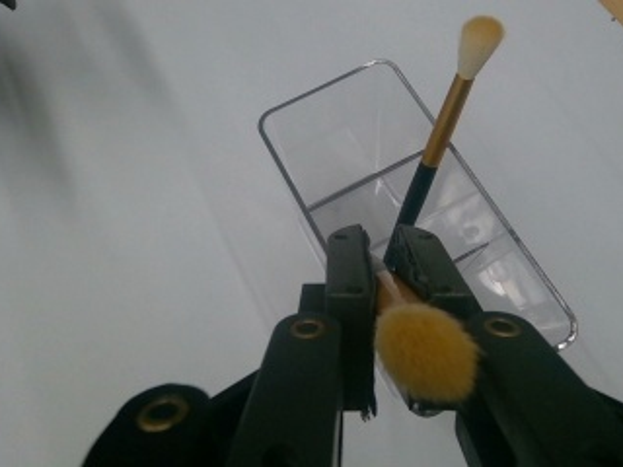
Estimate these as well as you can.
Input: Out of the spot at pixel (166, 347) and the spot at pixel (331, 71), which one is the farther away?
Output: The spot at pixel (331, 71) is farther.
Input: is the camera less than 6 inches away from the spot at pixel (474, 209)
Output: no
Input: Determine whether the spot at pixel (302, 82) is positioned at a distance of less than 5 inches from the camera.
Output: no
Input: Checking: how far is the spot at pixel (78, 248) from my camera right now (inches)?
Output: That's 10.8 inches.
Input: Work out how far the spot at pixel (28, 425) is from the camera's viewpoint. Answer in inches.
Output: Depth: 9.7 inches.
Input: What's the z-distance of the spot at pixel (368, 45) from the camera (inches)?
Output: Close to 11.7 inches.
